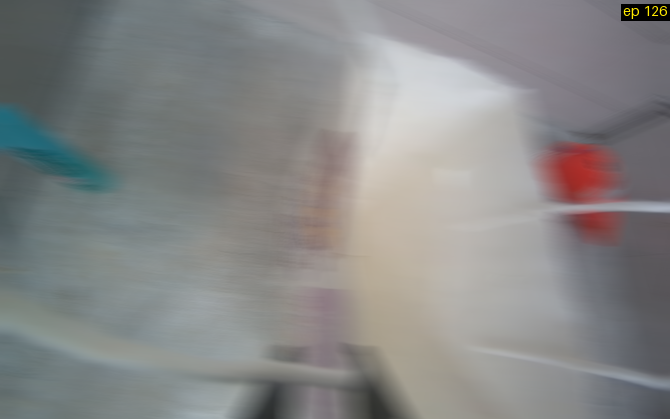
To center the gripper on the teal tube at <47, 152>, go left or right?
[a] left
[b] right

a

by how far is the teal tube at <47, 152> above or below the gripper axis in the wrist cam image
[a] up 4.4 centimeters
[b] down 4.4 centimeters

a

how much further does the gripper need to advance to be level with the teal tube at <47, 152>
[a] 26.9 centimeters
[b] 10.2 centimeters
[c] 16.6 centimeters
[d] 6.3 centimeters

c

